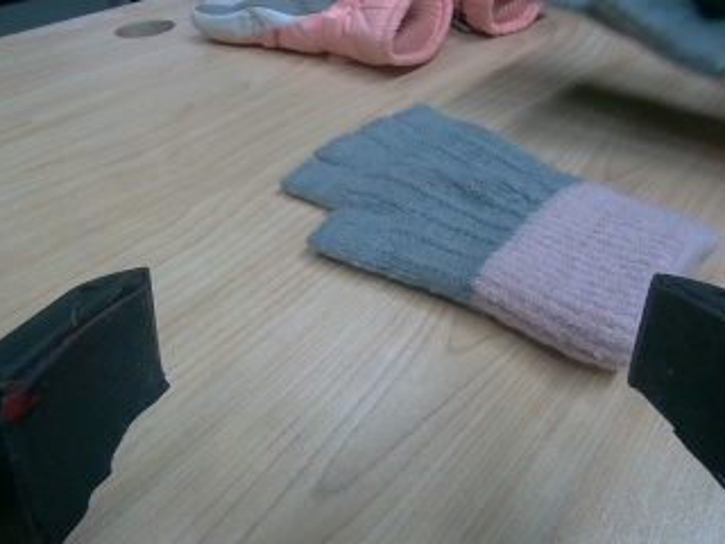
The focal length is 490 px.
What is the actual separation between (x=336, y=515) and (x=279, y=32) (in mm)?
325

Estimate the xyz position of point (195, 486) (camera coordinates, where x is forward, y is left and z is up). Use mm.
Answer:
(125, 43, -55)

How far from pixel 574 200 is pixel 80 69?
1.140ft

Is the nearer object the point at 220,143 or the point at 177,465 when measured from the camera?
the point at 177,465

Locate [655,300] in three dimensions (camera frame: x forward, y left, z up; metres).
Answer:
(0.084, -0.050, -0.005)

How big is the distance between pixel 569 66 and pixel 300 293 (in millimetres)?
264

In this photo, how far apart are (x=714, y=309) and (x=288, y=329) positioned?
11.9cm

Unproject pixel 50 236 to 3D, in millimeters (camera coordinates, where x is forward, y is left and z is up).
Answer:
(203, 132, 15)

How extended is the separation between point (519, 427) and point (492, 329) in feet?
0.116

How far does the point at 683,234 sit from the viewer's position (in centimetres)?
16.9

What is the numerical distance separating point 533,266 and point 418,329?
0.043 metres

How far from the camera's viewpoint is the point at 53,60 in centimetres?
36.5

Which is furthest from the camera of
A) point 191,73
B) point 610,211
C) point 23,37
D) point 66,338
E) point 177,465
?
point 23,37

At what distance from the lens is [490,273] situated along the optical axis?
0.162 metres

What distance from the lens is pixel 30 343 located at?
63 millimetres

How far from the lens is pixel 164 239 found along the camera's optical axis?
20.1 cm

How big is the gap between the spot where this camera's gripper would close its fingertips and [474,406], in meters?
0.048

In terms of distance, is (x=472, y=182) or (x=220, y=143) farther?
(x=220, y=143)

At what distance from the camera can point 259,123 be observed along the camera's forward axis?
27.6cm

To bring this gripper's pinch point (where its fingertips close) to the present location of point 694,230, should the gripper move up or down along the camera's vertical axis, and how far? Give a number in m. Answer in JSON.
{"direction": "up", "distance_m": 0.022}

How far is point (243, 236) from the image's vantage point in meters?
0.201

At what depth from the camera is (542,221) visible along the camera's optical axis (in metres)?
0.178

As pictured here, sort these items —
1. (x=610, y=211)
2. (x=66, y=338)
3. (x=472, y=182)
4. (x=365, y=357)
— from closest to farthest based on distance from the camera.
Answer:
(x=66, y=338)
(x=365, y=357)
(x=610, y=211)
(x=472, y=182)

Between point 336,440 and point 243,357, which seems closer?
point 336,440

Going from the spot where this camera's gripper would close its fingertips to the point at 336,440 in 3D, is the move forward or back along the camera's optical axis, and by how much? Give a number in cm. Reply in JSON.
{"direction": "forward", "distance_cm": 2.0}

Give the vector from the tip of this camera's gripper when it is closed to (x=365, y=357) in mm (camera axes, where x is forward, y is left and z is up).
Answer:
(41, 5, -19)

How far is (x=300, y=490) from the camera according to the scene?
0.124m
